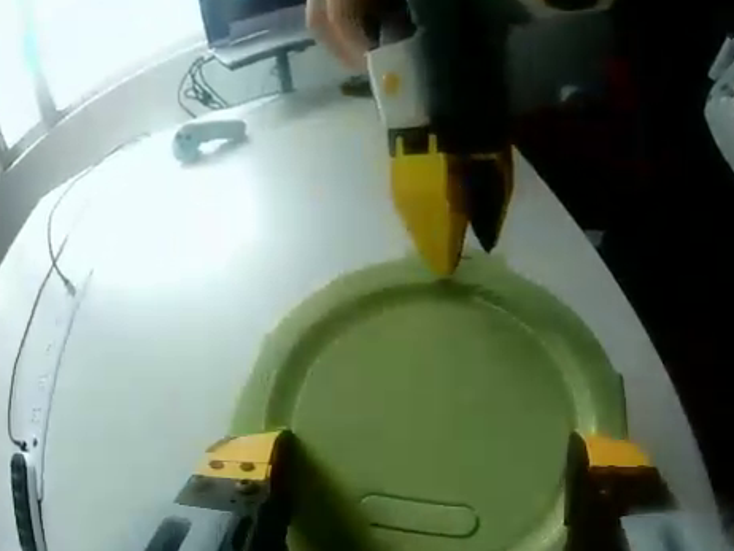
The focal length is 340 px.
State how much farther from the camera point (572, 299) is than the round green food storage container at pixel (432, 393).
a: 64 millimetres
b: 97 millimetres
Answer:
b
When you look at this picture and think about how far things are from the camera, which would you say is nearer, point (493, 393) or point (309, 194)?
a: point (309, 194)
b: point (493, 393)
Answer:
b
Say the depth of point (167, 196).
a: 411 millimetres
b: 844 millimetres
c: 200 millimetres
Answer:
a
